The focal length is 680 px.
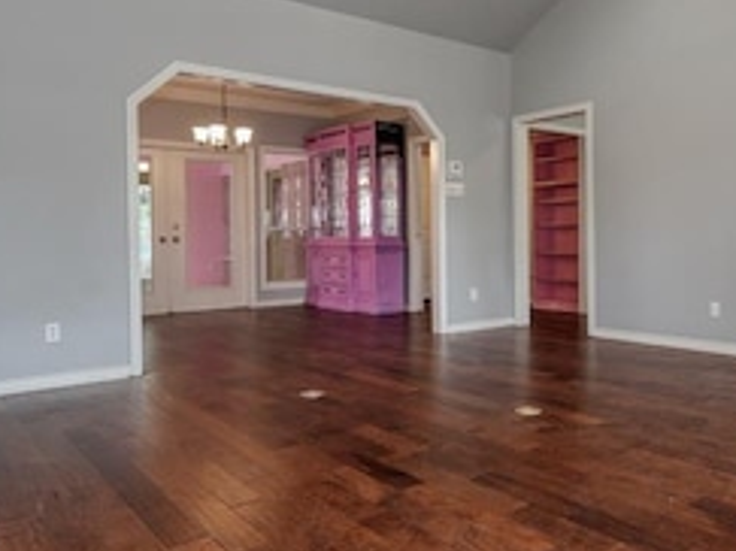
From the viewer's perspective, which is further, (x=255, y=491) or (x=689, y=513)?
(x=255, y=491)

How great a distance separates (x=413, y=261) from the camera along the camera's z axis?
28.2 feet

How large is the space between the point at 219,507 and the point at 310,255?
268 inches

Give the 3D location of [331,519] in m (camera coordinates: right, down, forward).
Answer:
(-0.07, 0.78, 2.34)

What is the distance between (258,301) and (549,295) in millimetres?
3842

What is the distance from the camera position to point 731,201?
15.0 feet

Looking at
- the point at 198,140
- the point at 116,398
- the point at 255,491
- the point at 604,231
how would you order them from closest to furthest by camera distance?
the point at 255,491 < the point at 116,398 < the point at 604,231 < the point at 198,140

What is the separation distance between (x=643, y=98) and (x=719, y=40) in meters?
0.80

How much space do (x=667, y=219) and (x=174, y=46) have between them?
390 cm

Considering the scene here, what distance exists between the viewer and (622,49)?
5.42 m

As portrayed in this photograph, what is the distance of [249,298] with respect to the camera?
956cm

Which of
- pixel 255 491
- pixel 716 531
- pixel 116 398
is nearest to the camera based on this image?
pixel 716 531

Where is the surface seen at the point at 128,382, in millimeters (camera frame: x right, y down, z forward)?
(-1388, 667, 4923)

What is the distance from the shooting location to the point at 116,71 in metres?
5.05

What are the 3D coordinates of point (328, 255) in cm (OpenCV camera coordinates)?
(-31, -27, 889)

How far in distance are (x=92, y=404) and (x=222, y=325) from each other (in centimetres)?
339

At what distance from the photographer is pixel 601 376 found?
4186mm

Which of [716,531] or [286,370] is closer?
[716,531]

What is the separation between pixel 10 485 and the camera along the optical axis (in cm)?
302

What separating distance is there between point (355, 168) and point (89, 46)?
3792 mm

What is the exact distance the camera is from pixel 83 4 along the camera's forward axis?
4.94 meters

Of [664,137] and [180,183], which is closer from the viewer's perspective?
[664,137]

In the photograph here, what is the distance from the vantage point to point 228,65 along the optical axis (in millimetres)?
5399
